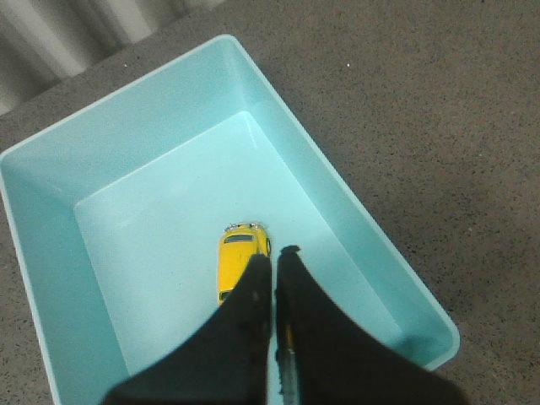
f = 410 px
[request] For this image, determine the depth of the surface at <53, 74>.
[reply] 524 mm.
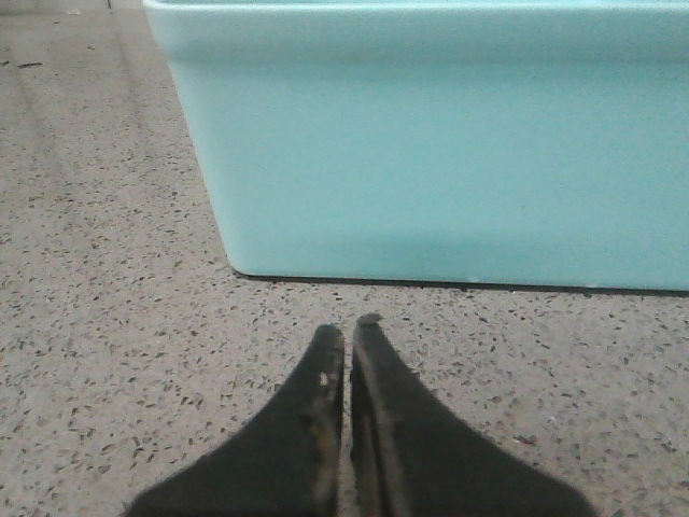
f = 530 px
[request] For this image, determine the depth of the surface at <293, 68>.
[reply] 153 mm.
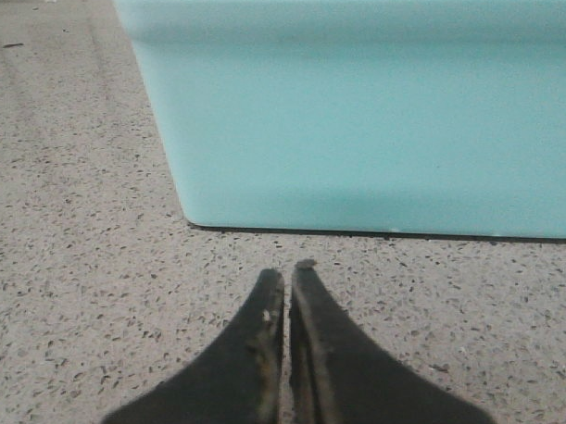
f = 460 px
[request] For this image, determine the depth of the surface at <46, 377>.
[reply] 154 mm.
